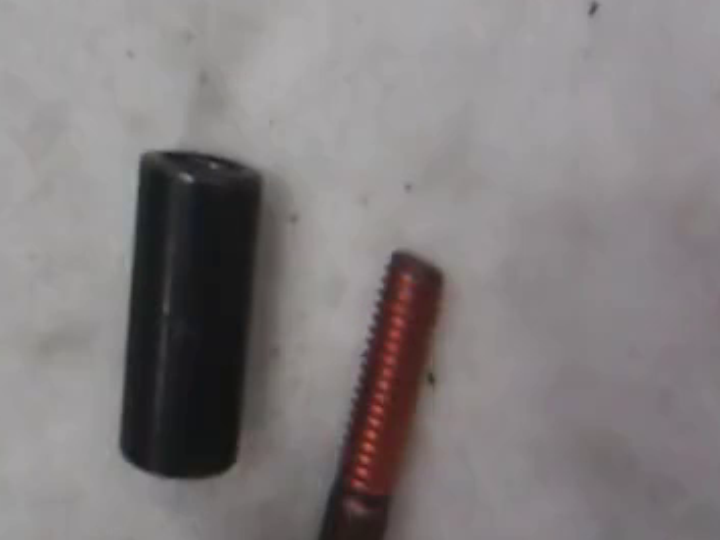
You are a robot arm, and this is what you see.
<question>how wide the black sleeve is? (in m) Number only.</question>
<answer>0.015</answer>
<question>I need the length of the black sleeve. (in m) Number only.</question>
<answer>0.043</answer>
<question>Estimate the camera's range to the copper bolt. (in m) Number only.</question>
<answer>0.144</answer>
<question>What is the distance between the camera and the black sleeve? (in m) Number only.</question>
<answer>0.130</answer>
